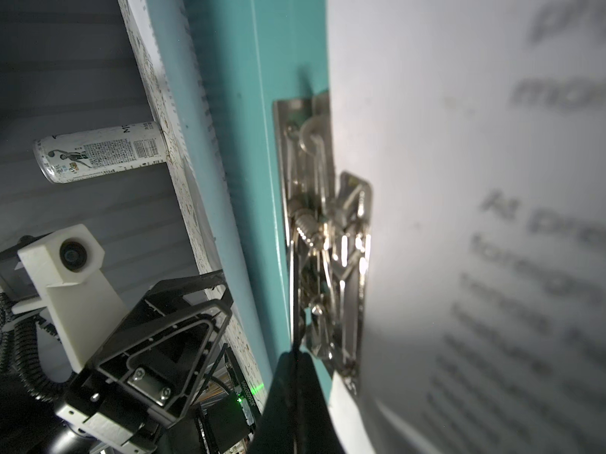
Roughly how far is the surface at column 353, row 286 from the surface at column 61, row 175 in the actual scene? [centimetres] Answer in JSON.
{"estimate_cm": 41.9}
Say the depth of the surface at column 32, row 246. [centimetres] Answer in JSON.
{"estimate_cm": 15.0}
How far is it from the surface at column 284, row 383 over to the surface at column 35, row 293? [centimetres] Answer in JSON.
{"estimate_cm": 18.6}
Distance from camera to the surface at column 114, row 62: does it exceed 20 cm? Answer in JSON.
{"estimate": true}
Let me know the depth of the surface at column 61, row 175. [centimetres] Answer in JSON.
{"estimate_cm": 31.8}
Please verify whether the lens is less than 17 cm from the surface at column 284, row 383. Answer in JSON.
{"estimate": true}
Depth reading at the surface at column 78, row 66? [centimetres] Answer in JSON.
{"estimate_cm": 38.7}
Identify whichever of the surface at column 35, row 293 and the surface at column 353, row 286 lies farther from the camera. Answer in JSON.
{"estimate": "surface at column 35, row 293"}
